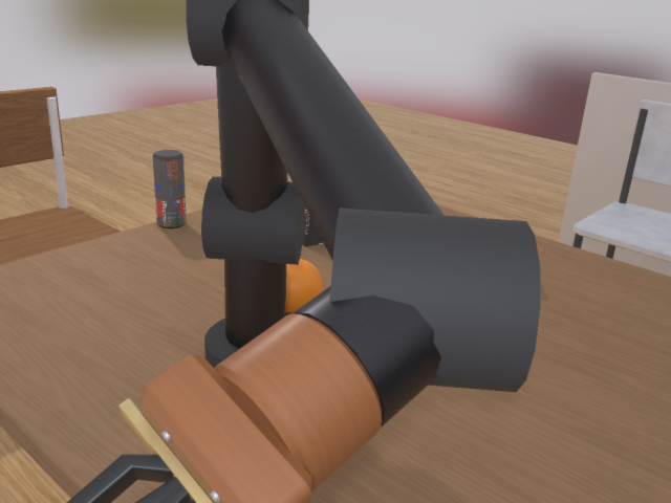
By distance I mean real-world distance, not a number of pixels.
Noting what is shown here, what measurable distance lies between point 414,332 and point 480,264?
47 millimetres

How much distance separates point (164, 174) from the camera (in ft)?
3.760

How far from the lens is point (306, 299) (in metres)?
0.895

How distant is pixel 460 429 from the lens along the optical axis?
2.337 feet

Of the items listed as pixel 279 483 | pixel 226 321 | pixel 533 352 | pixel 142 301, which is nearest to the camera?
pixel 279 483

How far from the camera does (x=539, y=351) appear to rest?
868 mm

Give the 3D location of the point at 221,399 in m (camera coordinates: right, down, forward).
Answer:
(-0.049, 0.064, 0.287)

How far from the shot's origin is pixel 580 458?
2.227ft

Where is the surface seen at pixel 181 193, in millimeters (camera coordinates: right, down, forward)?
(-273, -103, 1175)

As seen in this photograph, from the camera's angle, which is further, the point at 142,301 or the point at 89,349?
the point at 142,301

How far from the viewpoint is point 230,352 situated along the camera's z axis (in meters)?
0.763

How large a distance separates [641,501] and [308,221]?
0.669 m

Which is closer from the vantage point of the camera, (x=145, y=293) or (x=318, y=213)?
(x=318, y=213)

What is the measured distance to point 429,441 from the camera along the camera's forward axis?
69.1 centimetres

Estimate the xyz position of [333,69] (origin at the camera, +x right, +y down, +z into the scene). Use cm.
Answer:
(-0.1, -13.8, 50.1)

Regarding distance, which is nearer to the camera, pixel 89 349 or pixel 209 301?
pixel 89 349

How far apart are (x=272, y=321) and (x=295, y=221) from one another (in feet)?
0.442

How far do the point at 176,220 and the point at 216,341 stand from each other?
1.492 feet

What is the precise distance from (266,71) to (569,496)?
0.478 m

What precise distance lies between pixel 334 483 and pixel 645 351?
1.617ft

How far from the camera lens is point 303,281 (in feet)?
2.918

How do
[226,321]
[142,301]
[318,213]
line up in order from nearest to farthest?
[318,213] < [226,321] < [142,301]

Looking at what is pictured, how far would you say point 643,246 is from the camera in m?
2.140
